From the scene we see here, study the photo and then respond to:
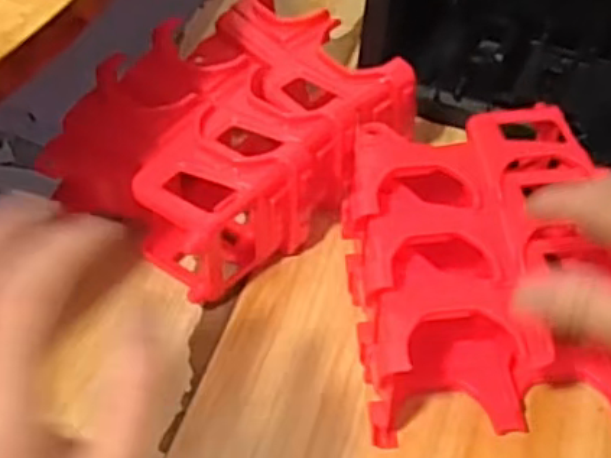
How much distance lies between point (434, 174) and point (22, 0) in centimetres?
22.8

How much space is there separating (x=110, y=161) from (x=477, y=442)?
26.1 cm

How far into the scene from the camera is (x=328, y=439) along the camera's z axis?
0.428m

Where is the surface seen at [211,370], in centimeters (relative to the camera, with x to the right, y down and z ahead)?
(-5.2, 7.9, 45.0)

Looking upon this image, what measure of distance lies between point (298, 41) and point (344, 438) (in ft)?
0.853

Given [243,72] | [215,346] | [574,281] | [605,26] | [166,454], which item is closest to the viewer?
[574,281]

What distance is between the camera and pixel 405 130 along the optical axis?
52.3 cm

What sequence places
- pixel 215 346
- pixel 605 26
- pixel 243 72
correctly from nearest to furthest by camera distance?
pixel 215 346 < pixel 243 72 < pixel 605 26

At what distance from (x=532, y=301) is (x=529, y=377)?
0.132 meters

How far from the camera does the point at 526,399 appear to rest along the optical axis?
0.449 meters

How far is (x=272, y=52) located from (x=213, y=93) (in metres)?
0.064

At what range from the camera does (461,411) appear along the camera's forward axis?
44.1 cm

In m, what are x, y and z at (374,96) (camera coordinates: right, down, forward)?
(0.044, -0.084, 0.509)

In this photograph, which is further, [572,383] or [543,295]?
[572,383]

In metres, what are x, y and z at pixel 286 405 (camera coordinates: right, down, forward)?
(-0.010, 0.096, 0.441)

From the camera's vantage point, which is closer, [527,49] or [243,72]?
[243,72]

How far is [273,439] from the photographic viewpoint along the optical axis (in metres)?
0.428

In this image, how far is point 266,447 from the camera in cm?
42.5

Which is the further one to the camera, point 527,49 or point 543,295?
point 527,49

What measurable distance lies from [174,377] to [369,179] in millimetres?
153

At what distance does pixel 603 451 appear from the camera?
429 mm

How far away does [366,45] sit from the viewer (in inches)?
22.37

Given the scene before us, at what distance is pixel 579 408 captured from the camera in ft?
1.467
